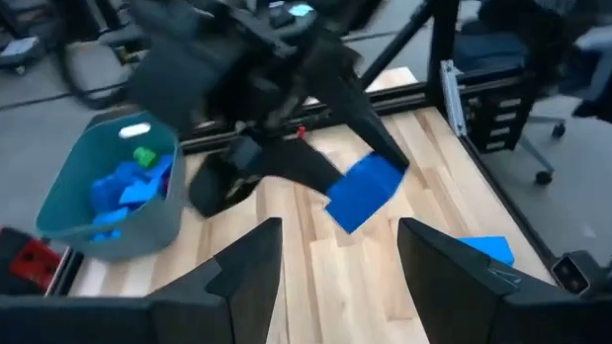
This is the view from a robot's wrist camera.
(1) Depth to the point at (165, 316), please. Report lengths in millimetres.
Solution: About 39 millimetres
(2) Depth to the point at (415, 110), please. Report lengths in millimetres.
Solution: About 701 millimetres
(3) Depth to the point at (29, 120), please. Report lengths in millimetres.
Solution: About 2745 millimetres
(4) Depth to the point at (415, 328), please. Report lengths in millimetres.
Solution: About 404 millimetres
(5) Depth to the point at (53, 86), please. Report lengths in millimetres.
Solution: About 3135 millimetres
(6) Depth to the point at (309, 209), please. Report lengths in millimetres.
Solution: About 564 millimetres
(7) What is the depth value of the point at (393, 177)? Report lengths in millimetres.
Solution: About 175 millimetres
